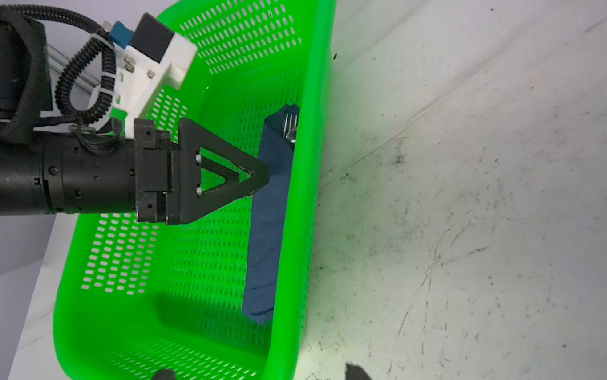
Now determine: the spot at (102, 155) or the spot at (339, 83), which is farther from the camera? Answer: the spot at (339, 83)
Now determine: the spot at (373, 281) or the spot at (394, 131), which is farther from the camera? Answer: the spot at (394, 131)
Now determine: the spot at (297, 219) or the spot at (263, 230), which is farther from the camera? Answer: the spot at (263, 230)
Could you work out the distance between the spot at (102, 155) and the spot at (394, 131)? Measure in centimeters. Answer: 23.8 centimetres
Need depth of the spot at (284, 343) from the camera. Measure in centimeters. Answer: 16.3 centimetres
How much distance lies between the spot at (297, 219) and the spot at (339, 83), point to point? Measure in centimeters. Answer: 19.1 centimetres
